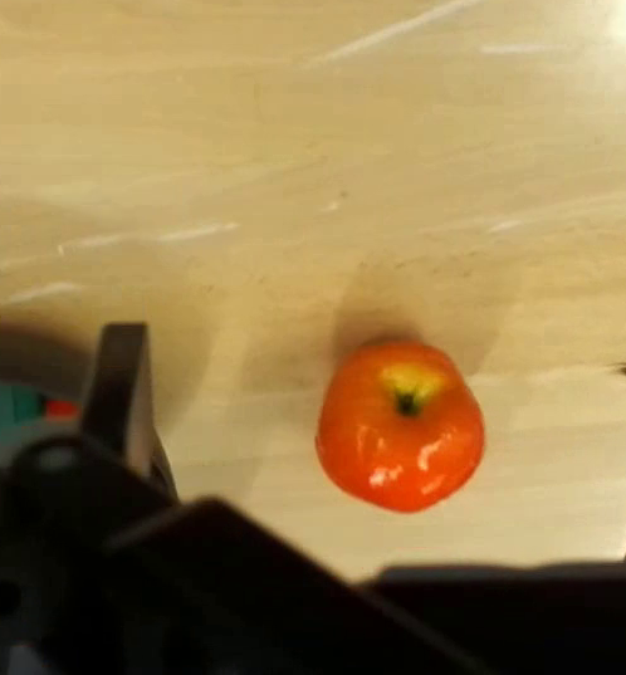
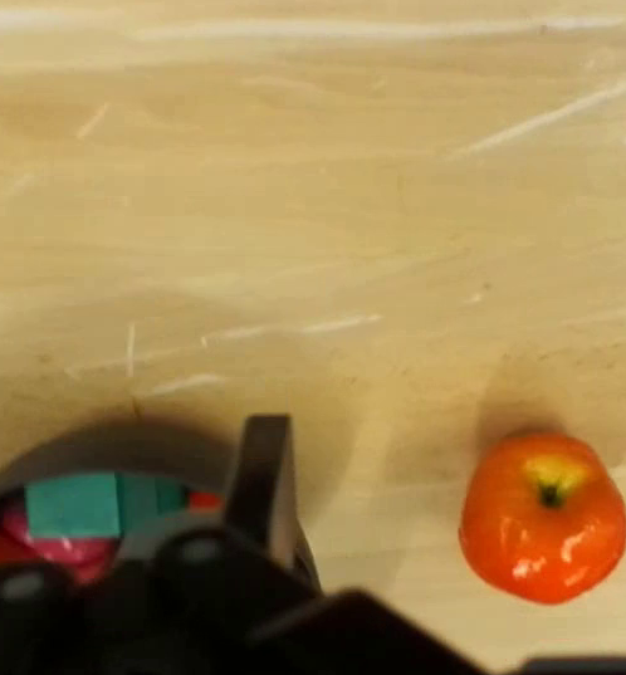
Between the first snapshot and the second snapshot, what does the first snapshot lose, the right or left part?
left
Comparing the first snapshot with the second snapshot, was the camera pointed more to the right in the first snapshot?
yes
